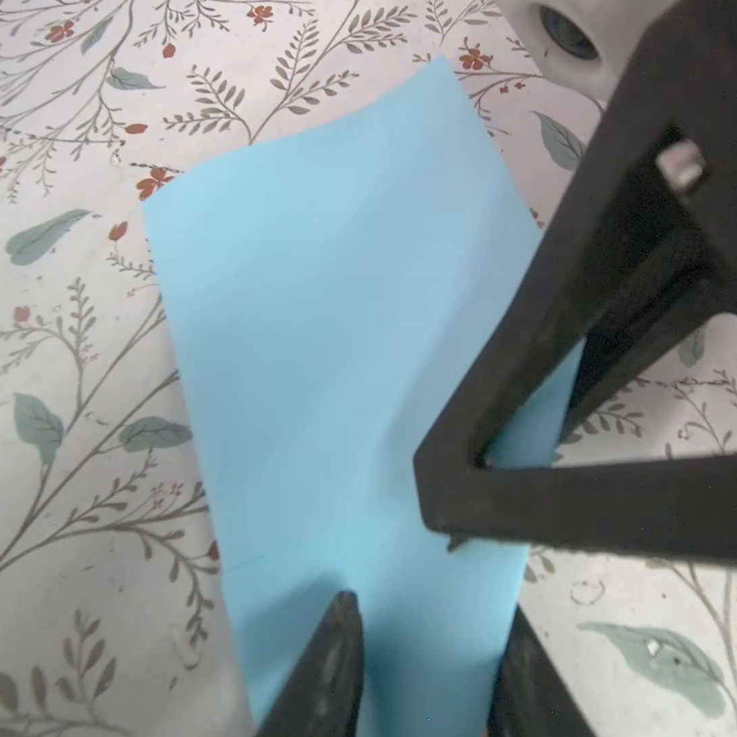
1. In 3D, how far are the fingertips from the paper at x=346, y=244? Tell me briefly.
approx 10.4cm
